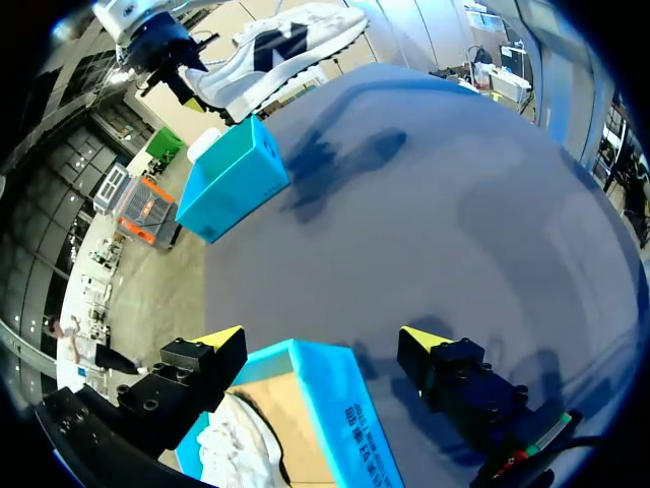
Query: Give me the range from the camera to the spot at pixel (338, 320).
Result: ~0.312 m
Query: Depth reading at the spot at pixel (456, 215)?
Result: ~0.295 m
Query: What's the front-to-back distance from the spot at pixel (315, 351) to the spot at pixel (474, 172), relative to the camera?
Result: ~0.111 m
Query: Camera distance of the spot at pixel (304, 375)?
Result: ~0.156 m
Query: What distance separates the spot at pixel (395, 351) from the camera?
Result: ~0.254 m
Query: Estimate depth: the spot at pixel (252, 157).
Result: ~0.431 m
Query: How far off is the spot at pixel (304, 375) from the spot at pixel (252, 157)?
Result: ~0.439 m
